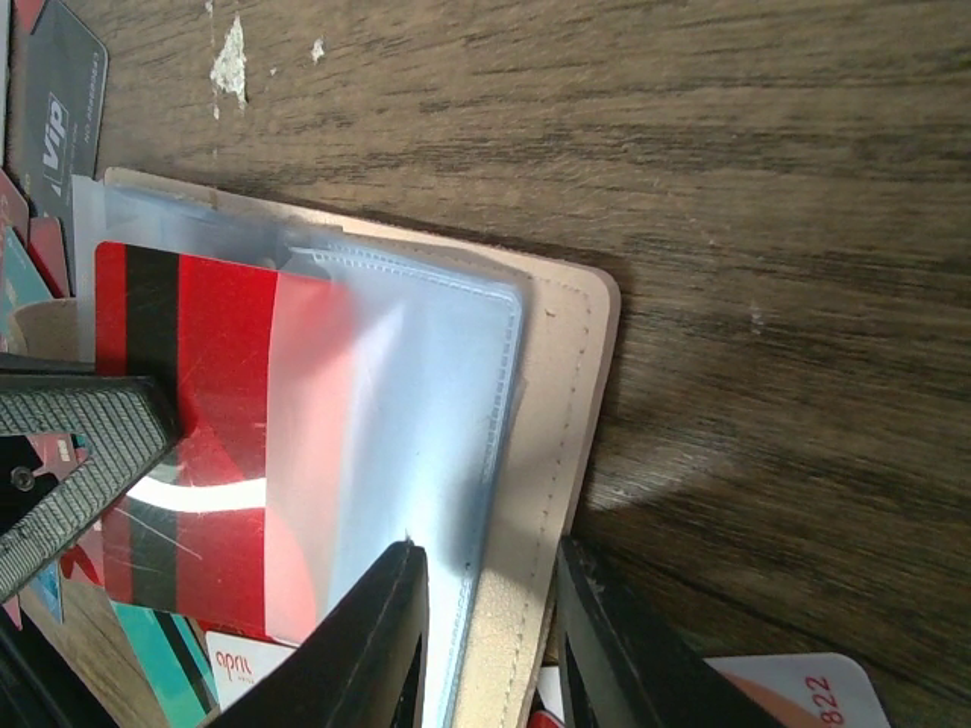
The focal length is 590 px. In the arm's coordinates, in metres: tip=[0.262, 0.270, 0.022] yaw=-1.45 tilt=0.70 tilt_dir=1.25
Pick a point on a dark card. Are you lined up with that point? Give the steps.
Dark card: at (65, 56)
Going straight down, the gripper lands at: (506, 568)
Offset right in the image ≈ -0.165 m
Offset up in the image ≈ 0.114 m
Image right, in the arm's axes = (cos(yaw), sin(yaw)) = (cos(-1.45), sin(-1.45)) = (0.121, -0.993)
Image up, in the arm's axes = (-sin(yaw), cos(yaw)) = (0.993, 0.121)
Move = offset right · image right + offset up · image up = -0.165 · (0.121, -0.993) + 0.114 · (0.993, 0.121) = (0.093, 0.178) m
Target = tip + move = (0.262, 0.270) + (0.093, 0.178) = (0.355, 0.448) m
Length of the move = √(0.093² + 0.178²) = 0.201 m
Lined up (within 0.02 m)? 0.201 ≥ 0.02, so no
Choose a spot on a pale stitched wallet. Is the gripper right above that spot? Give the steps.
Pale stitched wallet: at (574, 299)
Going straight down, the gripper lands at: (506, 568)
Offset right in the image ≈ 0.011 m
Offset up in the image ≈ 0.044 m
Image right, in the arm's axes = (cos(yaw), sin(yaw)) = (cos(-1.45), sin(-1.45)) = (0.121, -0.993)
Image up, in the arm's axes = (-sin(yaw), cos(yaw)) = (0.993, 0.121)
Move = offset right · image right + offset up · image up = 0.011 · (0.121, -0.993) + 0.044 · (0.993, 0.121) = (0.045, -0.006) m
Target = tip + move = (0.262, 0.270) + (0.045, -0.006) = (0.307, 0.264) m
Length of the move = √(0.045² + (-0.006)²) = 0.045 m
Lined up (within 0.02 m)? 0.045 ≥ 0.02, so no
